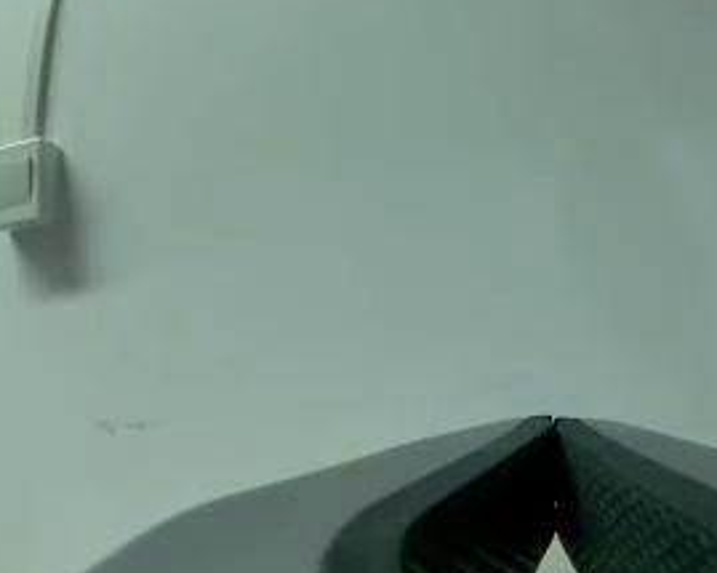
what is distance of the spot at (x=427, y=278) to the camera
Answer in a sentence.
It's roughly 44.1 cm from the lens.
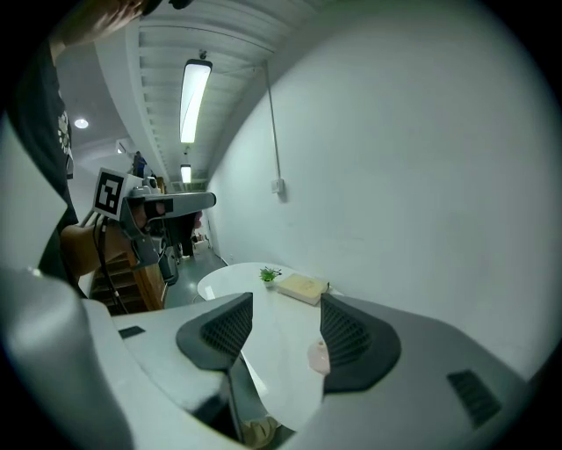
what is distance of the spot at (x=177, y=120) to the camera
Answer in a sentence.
It's roughly 121.0 cm from the lens.
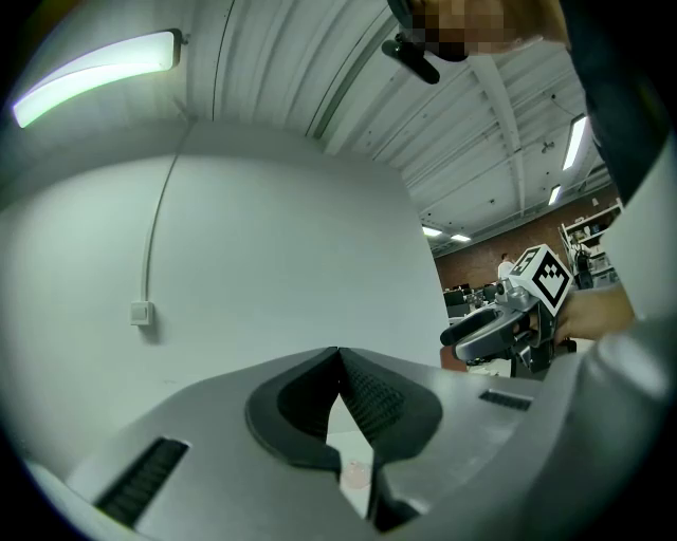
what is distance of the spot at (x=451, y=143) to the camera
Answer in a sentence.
It's roughly 119.6 cm from the lens.
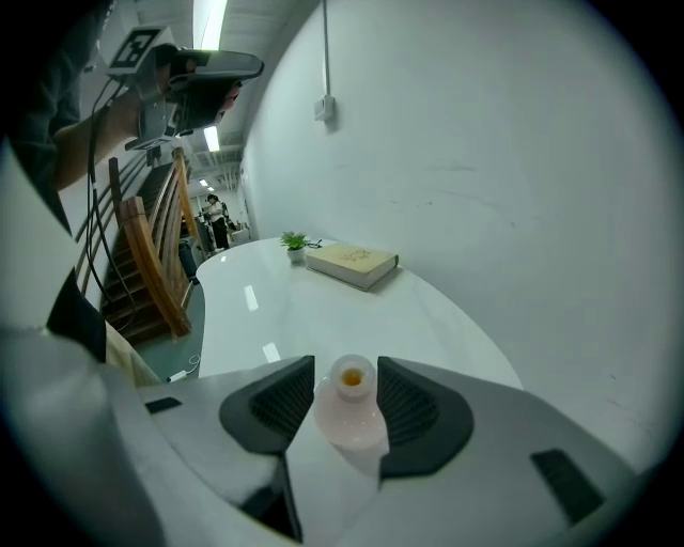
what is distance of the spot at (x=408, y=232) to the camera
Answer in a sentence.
It's roughly 41.4 cm from the lens.
